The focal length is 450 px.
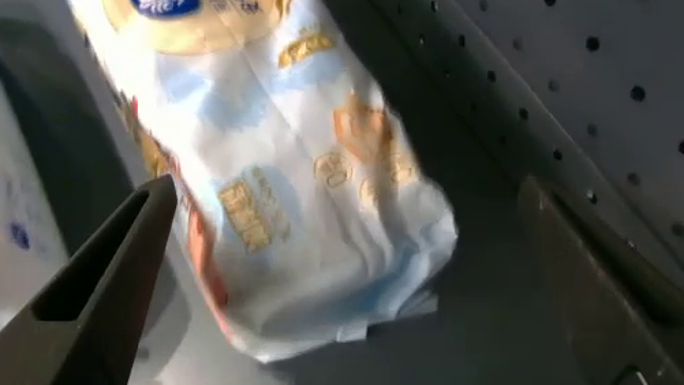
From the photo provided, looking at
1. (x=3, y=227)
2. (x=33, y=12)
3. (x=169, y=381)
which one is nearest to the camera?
(x=3, y=227)

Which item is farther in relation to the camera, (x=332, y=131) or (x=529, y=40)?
(x=529, y=40)

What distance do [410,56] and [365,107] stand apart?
0.162 m

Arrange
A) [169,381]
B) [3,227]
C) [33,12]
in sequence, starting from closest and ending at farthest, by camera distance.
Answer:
[3,227] → [169,381] → [33,12]

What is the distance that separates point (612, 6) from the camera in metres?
0.191

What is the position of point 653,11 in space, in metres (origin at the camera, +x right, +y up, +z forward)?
(0.113, 0.066, 0.178)

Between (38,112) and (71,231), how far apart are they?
76 mm

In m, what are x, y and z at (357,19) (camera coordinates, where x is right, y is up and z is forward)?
(0.009, 0.117, 0.313)

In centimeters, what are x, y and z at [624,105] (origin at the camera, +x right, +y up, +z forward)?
(11.8, 3.6, 20.2)

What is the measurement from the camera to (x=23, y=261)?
0.466 ft

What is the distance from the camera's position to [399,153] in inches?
6.06

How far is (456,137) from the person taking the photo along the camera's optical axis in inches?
11.03

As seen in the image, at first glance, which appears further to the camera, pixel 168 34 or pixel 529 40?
pixel 529 40

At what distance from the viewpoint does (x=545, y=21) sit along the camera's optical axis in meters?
0.220

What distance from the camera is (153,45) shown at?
0.155m

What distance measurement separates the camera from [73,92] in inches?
9.59

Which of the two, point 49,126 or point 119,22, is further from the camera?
point 49,126

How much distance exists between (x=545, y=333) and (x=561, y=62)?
13.5 centimetres

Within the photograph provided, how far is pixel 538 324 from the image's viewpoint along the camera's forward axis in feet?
0.793

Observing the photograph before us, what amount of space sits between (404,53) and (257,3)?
156mm

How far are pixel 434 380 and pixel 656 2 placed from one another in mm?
180

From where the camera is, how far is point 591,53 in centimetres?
20.6

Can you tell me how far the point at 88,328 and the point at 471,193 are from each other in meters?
0.223
